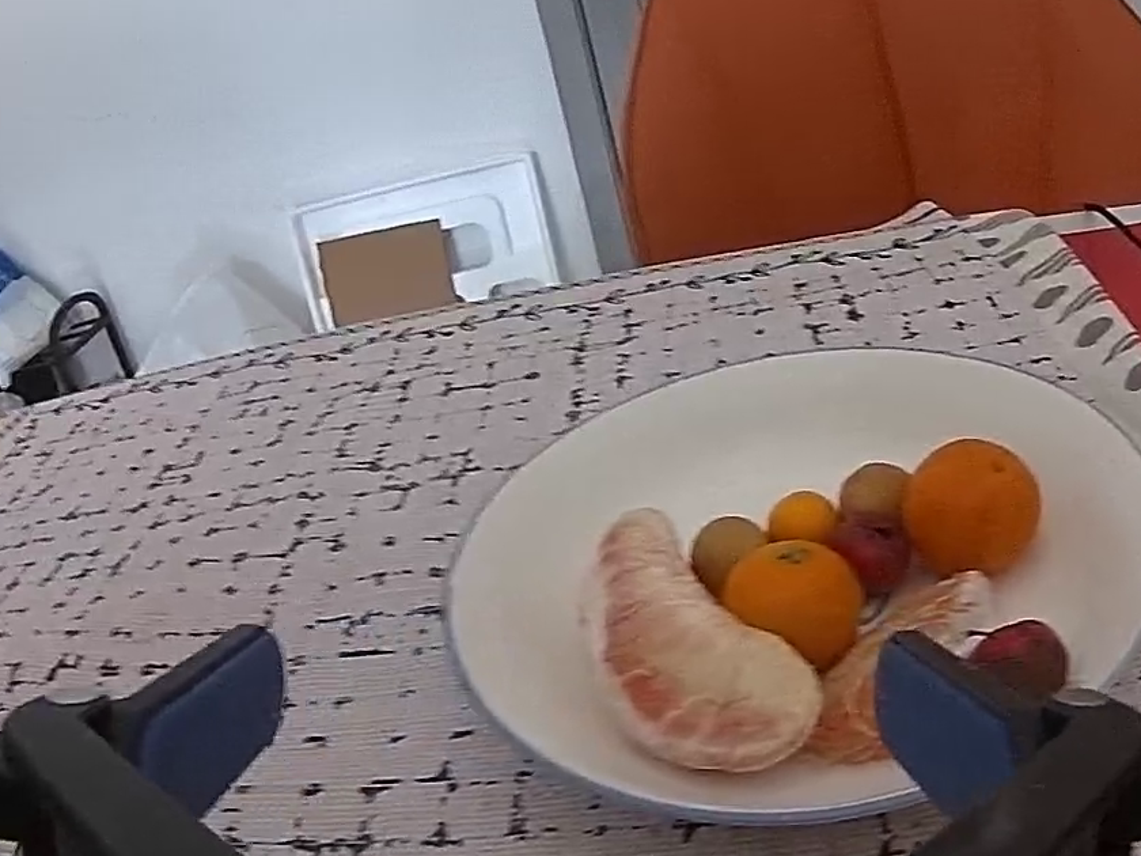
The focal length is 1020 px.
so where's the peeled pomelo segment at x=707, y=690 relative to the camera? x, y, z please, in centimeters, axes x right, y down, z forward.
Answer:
(3.3, 7.4, 24.5)
